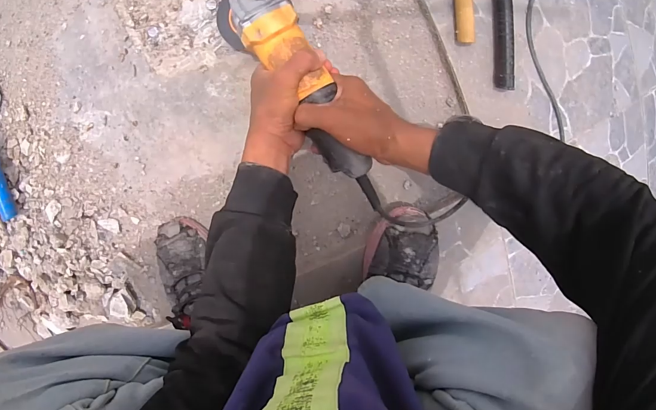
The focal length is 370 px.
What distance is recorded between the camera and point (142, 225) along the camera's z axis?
1.726 feet

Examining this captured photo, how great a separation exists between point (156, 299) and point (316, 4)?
536 mm

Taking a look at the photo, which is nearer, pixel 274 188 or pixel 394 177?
pixel 274 188

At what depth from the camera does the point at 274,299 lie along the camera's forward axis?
13.64 inches

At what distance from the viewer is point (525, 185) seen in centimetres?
26.8

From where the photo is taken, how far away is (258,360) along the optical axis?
0.792ft

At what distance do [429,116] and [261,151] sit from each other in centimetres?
26.4

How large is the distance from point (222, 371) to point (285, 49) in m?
0.321

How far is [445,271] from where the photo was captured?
22.50 inches

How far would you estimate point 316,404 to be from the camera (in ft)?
0.569

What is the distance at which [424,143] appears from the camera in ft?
1.118

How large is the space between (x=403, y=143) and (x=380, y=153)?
26 mm

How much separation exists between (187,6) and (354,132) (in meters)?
0.302

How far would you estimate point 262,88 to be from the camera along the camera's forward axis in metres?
0.372

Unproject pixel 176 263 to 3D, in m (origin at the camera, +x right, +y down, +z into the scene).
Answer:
(-0.221, 0.087, 0.508)

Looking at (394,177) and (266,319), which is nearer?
(266,319)

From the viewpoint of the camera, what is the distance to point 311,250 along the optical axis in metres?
0.570

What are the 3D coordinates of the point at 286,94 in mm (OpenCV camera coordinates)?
(-41, -111, 360)

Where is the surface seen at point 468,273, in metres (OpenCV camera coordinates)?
(0.235, 0.116, 0.579)

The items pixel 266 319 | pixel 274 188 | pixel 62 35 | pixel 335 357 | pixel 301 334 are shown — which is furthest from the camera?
pixel 62 35

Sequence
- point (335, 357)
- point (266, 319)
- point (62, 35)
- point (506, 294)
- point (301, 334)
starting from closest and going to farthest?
point (335, 357) → point (301, 334) → point (266, 319) → point (62, 35) → point (506, 294)

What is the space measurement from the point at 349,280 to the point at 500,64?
0.389m

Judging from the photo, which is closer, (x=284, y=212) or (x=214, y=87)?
(x=284, y=212)
